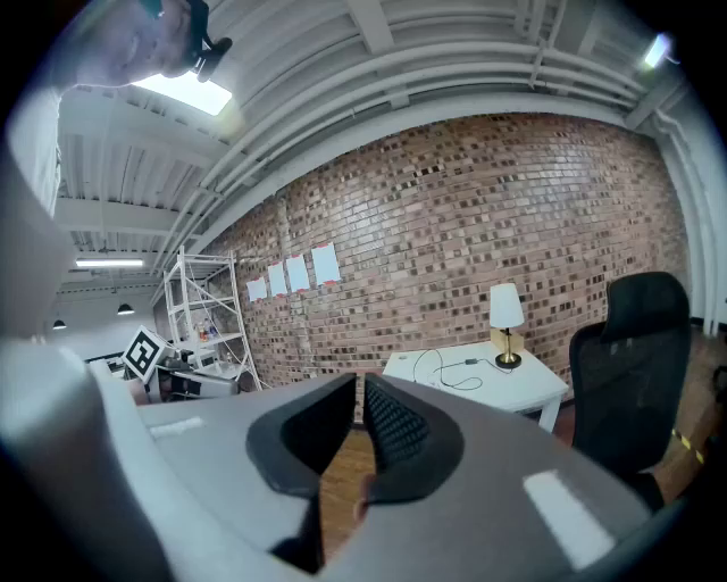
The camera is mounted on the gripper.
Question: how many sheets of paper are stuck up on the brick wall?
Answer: there are four sheets on the wall.

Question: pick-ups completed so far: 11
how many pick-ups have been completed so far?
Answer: 11 pick-ups have been completed so far.

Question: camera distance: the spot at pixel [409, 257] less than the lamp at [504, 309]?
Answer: no

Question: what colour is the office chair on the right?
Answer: the office chair is black.

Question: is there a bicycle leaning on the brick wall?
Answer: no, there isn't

